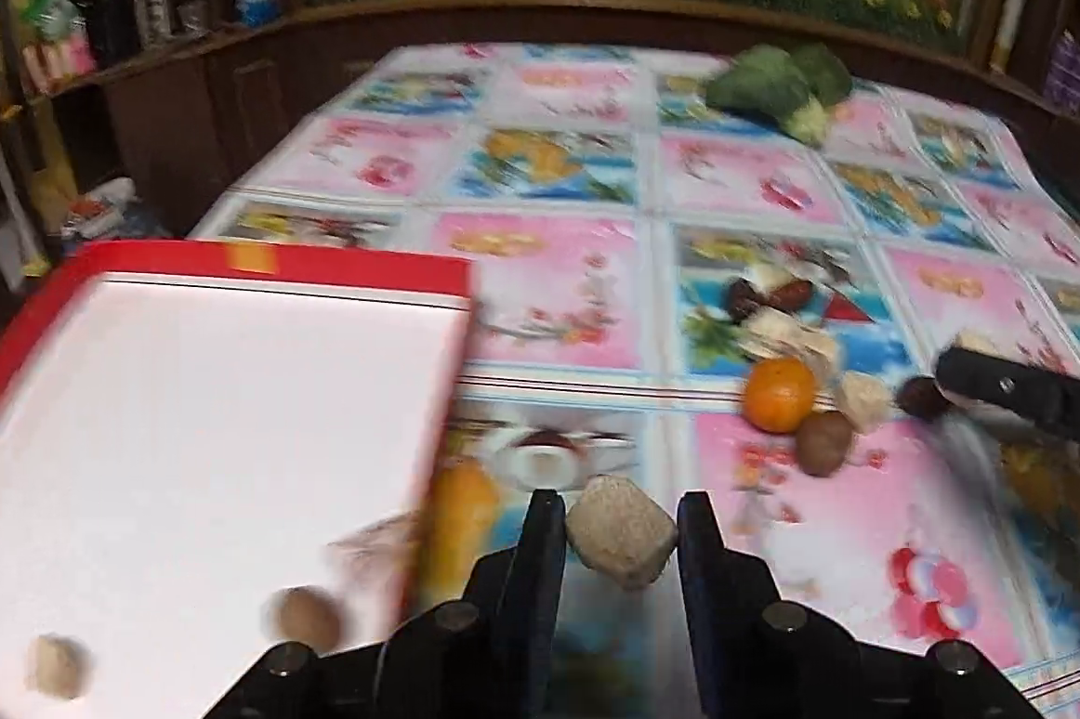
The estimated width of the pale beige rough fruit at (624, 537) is 2 centimetres.
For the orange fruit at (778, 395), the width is 3 centimetres.
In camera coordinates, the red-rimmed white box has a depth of 18 centimetres.
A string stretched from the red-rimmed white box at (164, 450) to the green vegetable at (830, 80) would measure 57 centimetres.
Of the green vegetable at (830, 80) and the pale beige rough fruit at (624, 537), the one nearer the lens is the pale beige rough fruit.
